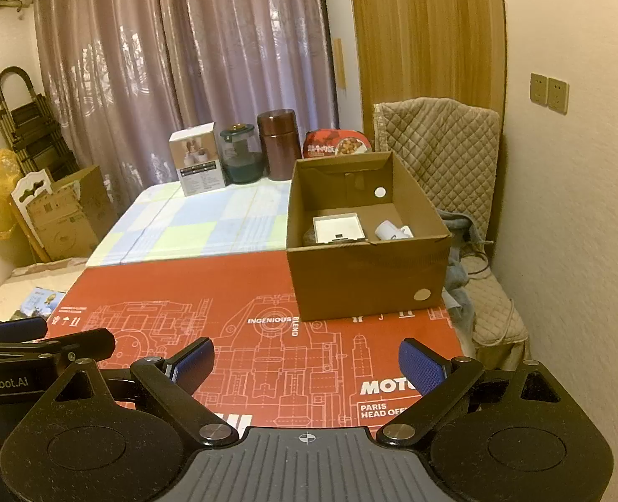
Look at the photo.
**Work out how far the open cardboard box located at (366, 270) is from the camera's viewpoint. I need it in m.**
About 0.393 m.

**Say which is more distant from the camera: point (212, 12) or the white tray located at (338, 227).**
Probably point (212, 12).

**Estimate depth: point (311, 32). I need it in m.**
Depth: 1.342 m.

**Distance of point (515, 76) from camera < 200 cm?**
Yes

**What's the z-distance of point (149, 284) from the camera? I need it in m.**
That's 0.565 m.

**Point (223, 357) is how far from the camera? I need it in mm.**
Roughly 409 mm.

